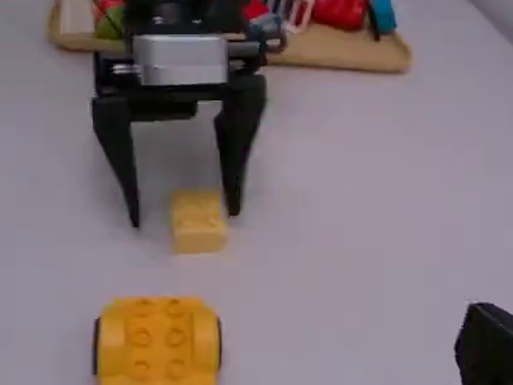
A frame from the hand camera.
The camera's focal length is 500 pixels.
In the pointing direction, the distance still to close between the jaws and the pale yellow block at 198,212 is 19.0 centimeters.
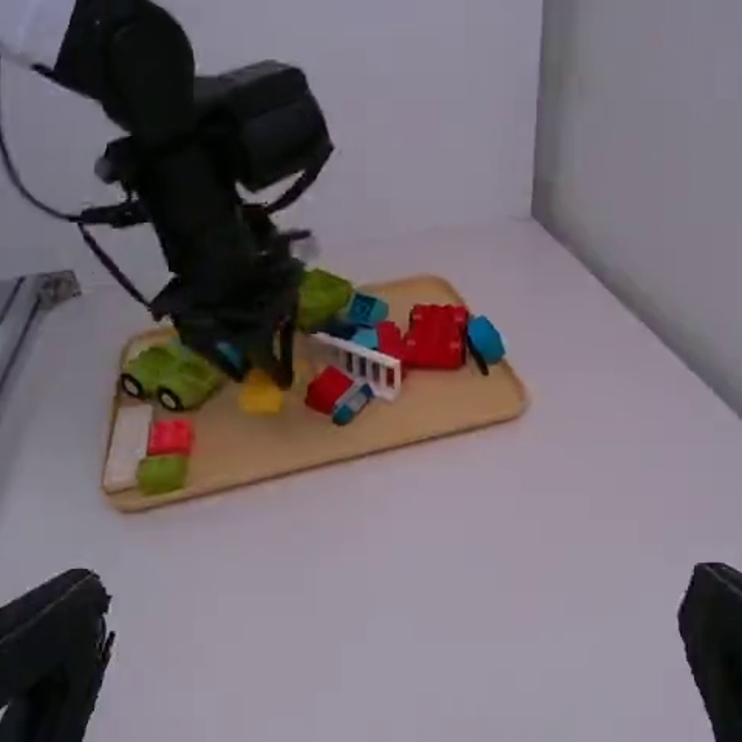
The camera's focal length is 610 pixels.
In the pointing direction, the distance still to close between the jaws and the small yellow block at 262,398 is 37.5 centimeters.
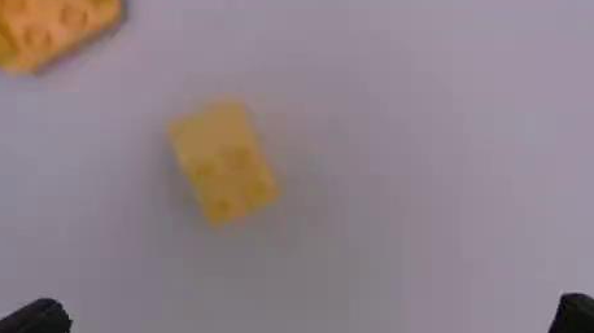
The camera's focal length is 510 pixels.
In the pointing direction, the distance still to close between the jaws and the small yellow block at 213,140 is 12.0 centimeters.
